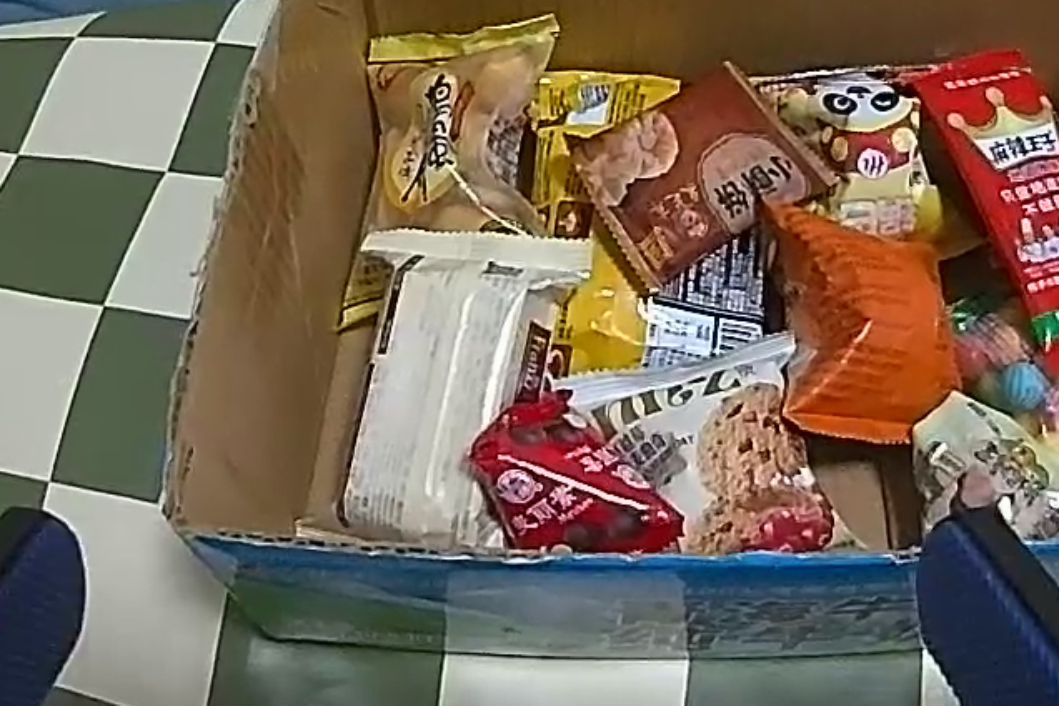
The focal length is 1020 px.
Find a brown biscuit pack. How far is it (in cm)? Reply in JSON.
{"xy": [700, 183], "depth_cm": 35.4}
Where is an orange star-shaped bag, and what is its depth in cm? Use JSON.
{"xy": [861, 327], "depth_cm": 30.8}
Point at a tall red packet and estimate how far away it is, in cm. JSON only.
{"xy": [1041, 200], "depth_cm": 33.8}
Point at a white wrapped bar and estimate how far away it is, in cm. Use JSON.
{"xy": [445, 387], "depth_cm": 31.2}
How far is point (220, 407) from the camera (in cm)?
27.0
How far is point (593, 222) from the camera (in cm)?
36.0
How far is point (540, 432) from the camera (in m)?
0.299
